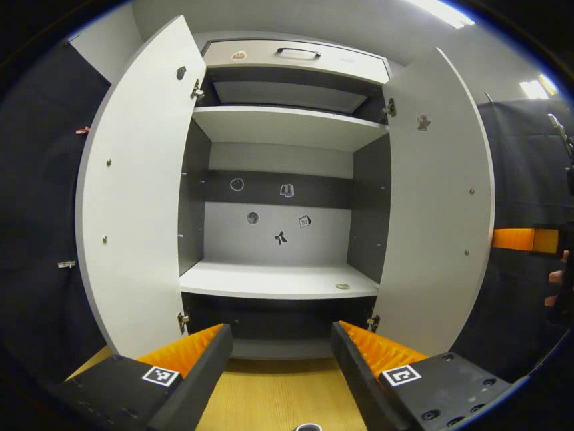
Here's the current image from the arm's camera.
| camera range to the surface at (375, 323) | 434 millimetres. |
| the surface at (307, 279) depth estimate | 532 millimetres. |
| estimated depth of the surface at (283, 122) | 502 millimetres. |
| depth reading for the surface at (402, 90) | 368 millimetres. |
